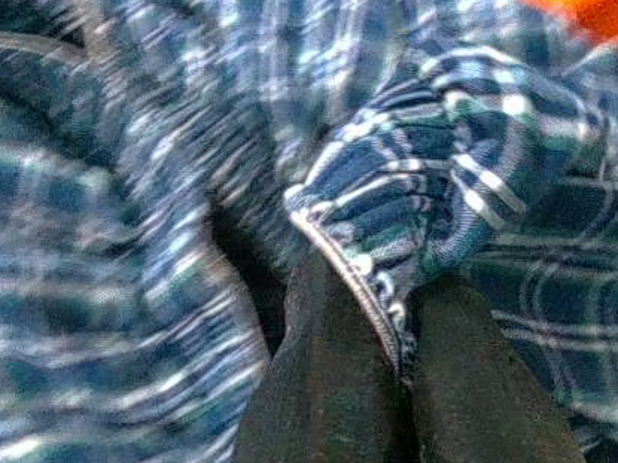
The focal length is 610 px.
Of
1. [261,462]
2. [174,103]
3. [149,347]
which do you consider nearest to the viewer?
[261,462]

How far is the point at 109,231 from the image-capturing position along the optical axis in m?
0.16

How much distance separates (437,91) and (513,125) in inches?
0.49

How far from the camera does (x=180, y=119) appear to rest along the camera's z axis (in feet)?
0.57

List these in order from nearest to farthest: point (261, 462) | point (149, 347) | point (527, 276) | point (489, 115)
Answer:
point (261, 462)
point (489, 115)
point (527, 276)
point (149, 347)

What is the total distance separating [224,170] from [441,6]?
75 millimetres

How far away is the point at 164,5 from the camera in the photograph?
19.4 centimetres

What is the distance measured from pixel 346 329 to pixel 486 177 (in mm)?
29

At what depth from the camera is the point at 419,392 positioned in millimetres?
64

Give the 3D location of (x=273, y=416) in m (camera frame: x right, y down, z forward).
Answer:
(-0.004, 0.019, 0.063)

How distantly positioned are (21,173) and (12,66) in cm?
3.8

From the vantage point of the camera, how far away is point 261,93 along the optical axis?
169 mm

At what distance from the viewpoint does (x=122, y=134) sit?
0.18 m

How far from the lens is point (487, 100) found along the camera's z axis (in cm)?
8.5

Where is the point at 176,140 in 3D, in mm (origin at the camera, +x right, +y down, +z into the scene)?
(-37, -25, 171)

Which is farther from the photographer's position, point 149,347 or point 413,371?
point 149,347

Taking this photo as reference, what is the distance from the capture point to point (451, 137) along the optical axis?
3.32 inches

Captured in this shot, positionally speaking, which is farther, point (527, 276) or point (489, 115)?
point (527, 276)

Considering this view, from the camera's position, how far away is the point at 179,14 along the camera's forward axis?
19.3 centimetres

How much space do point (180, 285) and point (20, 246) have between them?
0.122ft

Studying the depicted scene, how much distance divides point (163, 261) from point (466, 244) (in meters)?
0.09

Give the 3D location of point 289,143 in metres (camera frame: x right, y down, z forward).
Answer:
(-0.005, -0.023, 0.163)

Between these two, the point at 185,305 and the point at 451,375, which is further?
the point at 185,305
